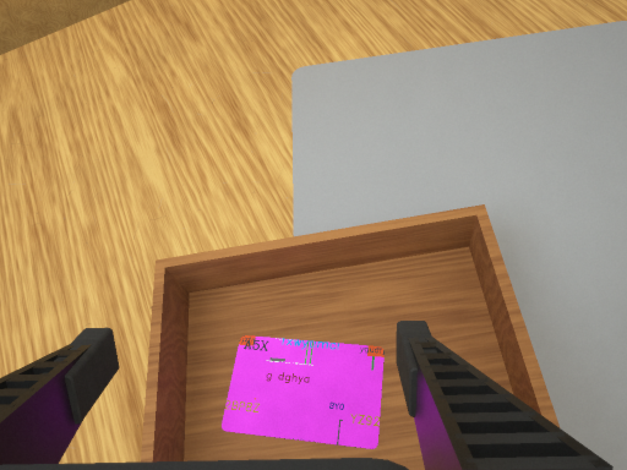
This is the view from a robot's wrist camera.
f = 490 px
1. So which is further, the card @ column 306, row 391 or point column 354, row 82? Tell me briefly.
Point column 354, row 82 is the farther one.
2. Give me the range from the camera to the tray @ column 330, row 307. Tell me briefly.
29.5 centimetres from the camera.
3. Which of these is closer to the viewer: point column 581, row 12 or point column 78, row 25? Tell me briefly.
Point column 581, row 12, by the look of it.
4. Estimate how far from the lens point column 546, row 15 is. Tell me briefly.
The camera is 39.6 centimetres from point column 546, row 15.
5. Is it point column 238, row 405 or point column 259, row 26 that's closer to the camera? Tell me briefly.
Point column 238, row 405.
